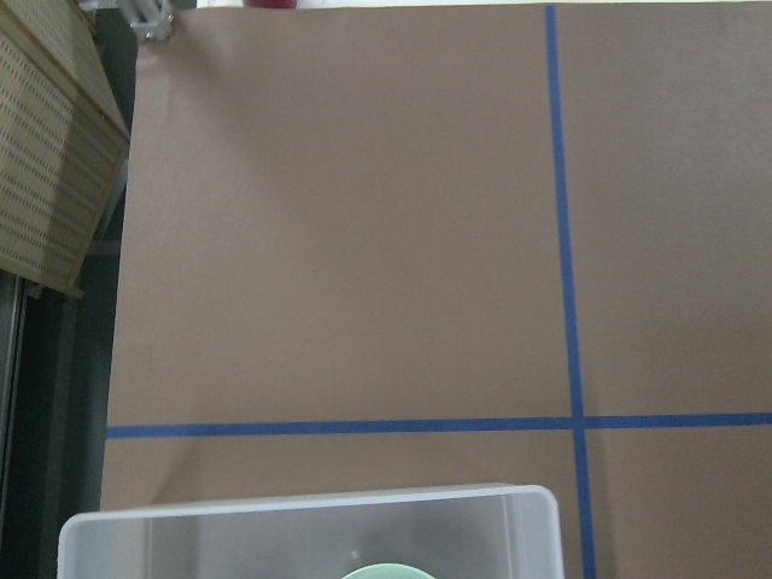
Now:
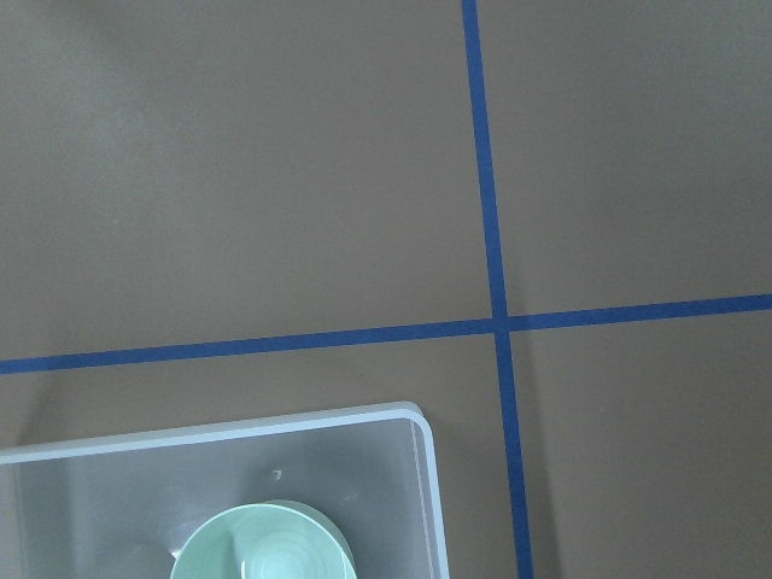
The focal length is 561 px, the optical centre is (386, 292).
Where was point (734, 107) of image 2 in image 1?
[756, 267]
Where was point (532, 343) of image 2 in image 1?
[603, 440]
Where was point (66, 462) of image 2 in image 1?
[197, 519]
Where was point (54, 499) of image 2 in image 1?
[182, 554]
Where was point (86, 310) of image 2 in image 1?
[228, 386]
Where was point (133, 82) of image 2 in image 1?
[285, 202]
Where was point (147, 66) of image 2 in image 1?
[298, 191]
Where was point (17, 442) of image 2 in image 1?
[153, 499]
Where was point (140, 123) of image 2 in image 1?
[288, 235]
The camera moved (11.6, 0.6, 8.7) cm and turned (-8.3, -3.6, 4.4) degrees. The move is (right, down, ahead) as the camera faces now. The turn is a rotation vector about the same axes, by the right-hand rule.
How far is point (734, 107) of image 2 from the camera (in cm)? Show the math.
Same point in image 1: (756, 267)
Lens distortion: small
Corrected for the turn = (756, 267) rotated by (8.3, 3.6, -4.4) degrees = (811, 149)
Disparity in x = 811 - 734 = 77 px
Pixels from centre = 811 - 386 = 425 px
Depth = (focal length * move right - pixels from centre * move ahead) / disparity = (561 * 11.6 - 425 * 8.7) / 77 = (6507.6 - 3697.5) / 77 = 2810.1 / 77 = 36.5 cm
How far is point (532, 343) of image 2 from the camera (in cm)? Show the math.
Same point in image 1: (603, 440)
Lens distortion: small
Corrected for the turn = (603, 440) rotated by (8.3, 3.6, -4.4) degrees = (646, 340)
Disparity in x = 646 - 532 = 114 px
Pixels from centre = 646 - 386 = 260 px
Depth = (focal length * move right - pixels from centre * move ahead) / disparity = (561 * 11.6 - 260 * 8.7) / 114 = (6507.6 - 2262) / 114 = 4245.6 / 114 = 37.2 cm
